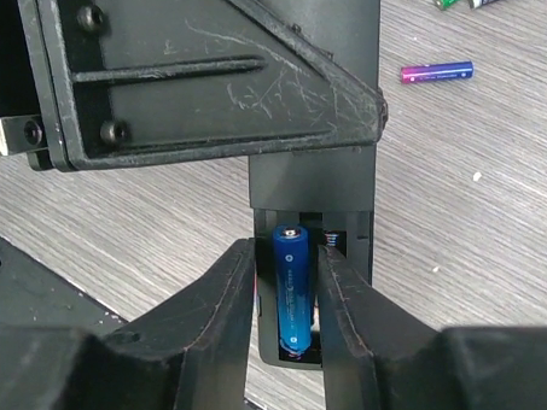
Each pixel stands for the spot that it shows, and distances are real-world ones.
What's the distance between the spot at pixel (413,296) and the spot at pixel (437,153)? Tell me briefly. About 8.8 cm, straight-line.
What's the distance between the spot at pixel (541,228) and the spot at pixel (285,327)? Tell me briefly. About 20.1 cm, straight-line.
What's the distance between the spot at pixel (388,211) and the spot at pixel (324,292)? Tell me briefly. About 18.3 cm, straight-line.
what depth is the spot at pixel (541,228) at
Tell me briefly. Depth: 27.2 cm.
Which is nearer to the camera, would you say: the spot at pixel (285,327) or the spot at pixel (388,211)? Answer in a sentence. It's the spot at pixel (285,327).
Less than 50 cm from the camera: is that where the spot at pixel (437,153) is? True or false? true
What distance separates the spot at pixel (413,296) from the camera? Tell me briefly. 28.2 cm from the camera.
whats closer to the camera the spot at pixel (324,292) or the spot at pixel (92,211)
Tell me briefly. Going with the spot at pixel (324,292).
